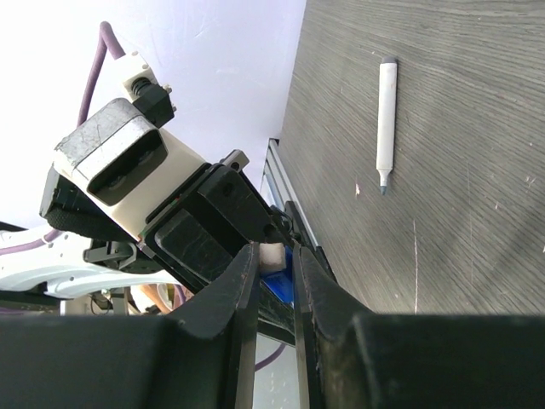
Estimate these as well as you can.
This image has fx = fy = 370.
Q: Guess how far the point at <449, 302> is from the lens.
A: about 224 mm
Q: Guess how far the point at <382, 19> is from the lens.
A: about 319 mm
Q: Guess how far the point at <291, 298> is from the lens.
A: about 145 mm
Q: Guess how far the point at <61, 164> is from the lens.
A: about 172 mm
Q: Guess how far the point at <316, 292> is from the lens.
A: about 93 mm
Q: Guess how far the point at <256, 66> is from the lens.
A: about 652 mm
